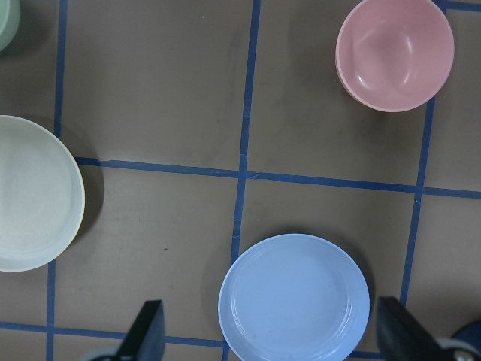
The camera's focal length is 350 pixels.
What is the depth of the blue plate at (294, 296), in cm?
46.3
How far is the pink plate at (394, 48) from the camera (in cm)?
40.7
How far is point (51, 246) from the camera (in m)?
0.462
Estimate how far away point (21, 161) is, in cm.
45.8
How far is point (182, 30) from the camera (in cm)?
44.8
